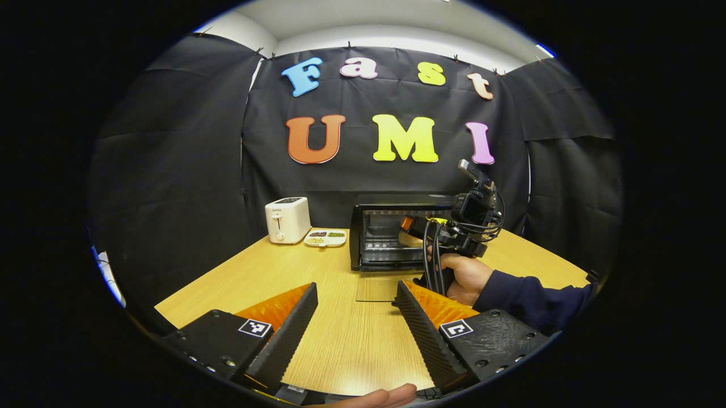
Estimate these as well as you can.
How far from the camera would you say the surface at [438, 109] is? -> 0.76 meters
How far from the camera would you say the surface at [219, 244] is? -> 0.64 meters
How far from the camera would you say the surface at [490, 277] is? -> 0.18 meters
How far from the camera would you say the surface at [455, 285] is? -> 0.22 meters
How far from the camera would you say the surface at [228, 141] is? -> 0.64 meters
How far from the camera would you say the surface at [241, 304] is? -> 0.24 meters
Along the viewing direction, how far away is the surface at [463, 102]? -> 0.75 meters
